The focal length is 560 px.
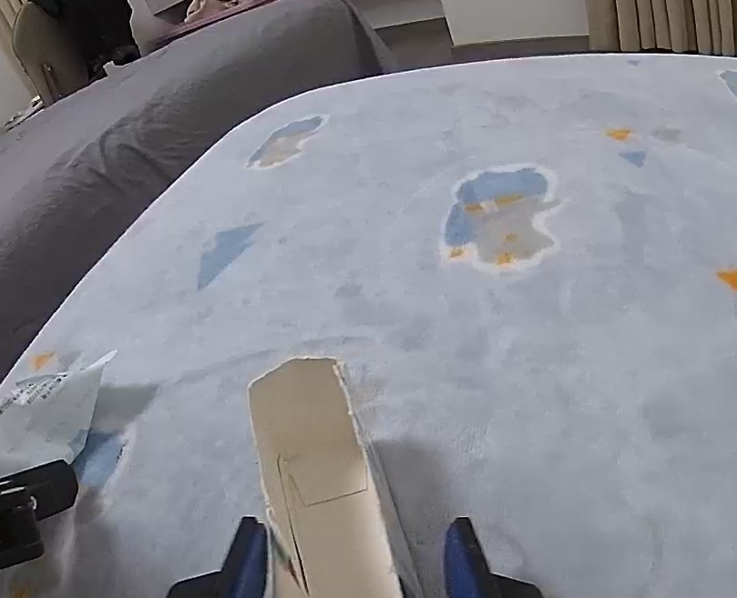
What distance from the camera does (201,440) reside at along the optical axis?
19.3 centimetres

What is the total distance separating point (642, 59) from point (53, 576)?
0.481 meters

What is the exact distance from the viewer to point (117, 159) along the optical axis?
2.151 feet

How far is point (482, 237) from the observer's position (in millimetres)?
237

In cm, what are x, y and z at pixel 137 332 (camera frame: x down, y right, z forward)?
(1.4, -11.6, 26.5)

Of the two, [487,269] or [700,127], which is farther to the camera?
[700,127]

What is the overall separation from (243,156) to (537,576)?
1.209 ft

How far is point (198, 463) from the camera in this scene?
7.24 inches

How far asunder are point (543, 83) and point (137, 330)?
30.9 centimetres

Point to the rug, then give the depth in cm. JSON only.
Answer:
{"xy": [671, 335], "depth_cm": 16.6}

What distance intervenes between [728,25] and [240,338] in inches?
70.78

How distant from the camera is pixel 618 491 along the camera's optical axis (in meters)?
0.132

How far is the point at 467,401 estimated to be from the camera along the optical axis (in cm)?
17.0

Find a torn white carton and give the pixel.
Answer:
[334, 544]

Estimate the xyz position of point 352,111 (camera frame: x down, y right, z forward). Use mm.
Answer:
(-146, -12, 417)

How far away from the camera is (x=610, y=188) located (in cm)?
24.0

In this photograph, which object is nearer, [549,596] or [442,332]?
[549,596]

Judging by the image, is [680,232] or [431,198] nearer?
[680,232]

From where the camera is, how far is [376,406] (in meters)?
0.181
